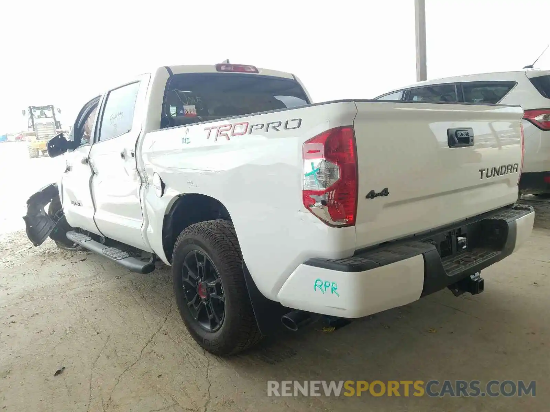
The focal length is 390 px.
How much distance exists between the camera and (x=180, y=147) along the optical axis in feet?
8.13

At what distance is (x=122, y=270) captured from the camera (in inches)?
176

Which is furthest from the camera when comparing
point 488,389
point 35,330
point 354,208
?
point 35,330

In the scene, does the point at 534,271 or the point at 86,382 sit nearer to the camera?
the point at 86,382

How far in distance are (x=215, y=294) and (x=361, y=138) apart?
1.33 meters

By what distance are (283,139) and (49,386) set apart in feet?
6.75

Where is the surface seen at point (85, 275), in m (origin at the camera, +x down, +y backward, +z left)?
(0.78, -4.34, 2.10)

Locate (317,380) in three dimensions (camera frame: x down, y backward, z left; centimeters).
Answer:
(100, -223, -24)

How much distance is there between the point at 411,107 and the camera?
1864 mm

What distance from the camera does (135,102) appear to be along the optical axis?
319 cm

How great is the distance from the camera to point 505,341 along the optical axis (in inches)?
97.1

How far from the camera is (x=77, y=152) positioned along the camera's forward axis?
13.6 feet

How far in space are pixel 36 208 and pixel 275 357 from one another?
14.6 feet

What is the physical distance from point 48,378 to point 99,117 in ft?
7.88

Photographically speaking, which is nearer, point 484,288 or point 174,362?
point 174,362

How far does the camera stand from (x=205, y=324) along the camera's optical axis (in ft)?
8.46

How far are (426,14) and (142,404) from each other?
9.25 metres

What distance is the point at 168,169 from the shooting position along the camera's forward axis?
8.61 feet

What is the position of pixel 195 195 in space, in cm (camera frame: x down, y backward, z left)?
(-7, -256, 52)

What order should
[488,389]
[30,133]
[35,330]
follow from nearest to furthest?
1. [488,389]
2. [35,330]
3. [30,133]

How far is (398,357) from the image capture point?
2.40 meters

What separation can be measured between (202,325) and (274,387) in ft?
2.13

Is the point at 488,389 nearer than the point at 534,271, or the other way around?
the point at 488,389
